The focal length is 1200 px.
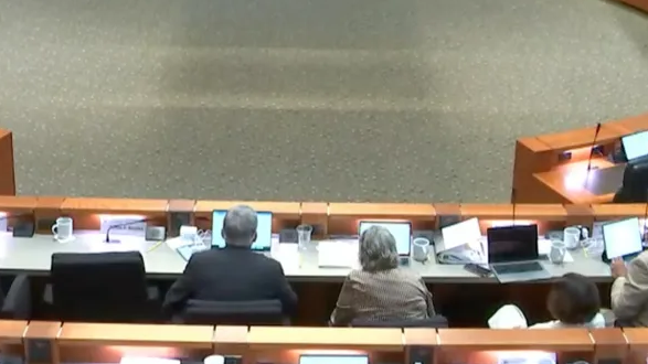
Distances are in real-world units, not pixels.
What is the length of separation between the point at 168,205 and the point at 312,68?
14.2ft

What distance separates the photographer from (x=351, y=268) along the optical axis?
615cm

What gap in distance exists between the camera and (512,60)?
10834 millimetres

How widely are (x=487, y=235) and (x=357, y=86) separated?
408 centimetres

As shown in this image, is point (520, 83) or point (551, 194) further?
point (520, 83)

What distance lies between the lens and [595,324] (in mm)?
5341

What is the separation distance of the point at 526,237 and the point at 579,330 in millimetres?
1131

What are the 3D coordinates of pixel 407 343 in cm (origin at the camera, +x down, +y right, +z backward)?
(67, 35, -502)

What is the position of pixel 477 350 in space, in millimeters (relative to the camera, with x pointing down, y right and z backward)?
(697, 636, -5046)

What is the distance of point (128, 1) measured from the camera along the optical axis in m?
12.4

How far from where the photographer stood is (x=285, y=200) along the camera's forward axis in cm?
798

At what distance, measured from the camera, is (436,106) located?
31.8 feet

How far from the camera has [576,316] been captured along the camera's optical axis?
521 cm

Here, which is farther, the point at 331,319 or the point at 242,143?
the point at 242,143

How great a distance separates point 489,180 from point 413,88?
1958mm

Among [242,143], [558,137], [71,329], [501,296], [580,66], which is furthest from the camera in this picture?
[580,66]

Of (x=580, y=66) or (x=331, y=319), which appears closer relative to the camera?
(x=331, y=319)

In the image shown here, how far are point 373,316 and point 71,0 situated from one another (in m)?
7.95

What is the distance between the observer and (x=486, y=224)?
255 inches

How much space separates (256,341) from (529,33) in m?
7.34

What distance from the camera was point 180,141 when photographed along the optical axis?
8851 millimetres

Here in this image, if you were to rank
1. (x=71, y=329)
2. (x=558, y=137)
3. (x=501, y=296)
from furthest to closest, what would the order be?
(x=558, y=137) → (x=501, y=296) → (x=71, y=329)

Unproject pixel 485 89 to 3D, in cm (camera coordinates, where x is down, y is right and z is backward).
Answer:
(-78, 135, -1007)
